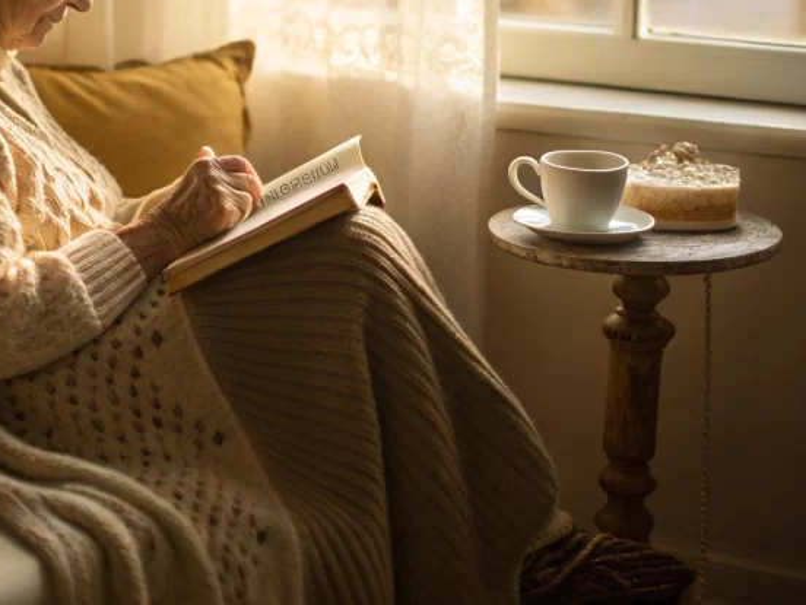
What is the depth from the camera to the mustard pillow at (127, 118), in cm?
302.0
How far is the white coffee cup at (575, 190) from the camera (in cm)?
282.7
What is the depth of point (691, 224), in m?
2.868
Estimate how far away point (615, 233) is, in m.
2.843
